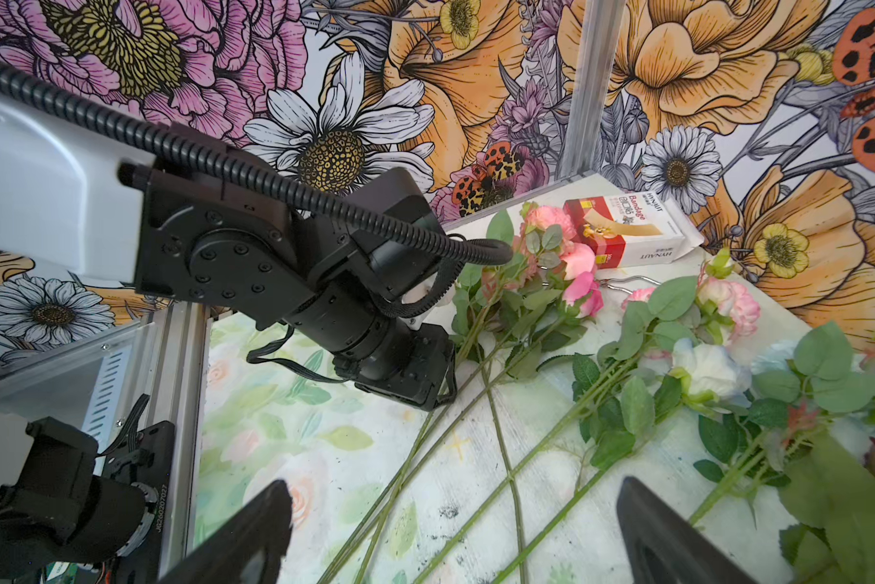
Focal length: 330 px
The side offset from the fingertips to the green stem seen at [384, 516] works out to 0.066 m to the left.
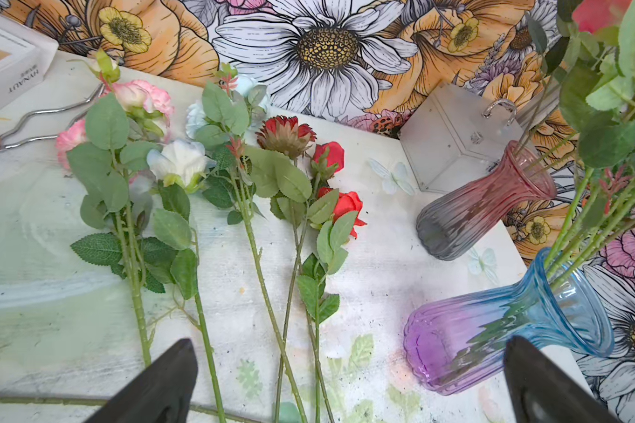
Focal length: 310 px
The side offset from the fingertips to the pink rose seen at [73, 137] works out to 0.278 m to the left.
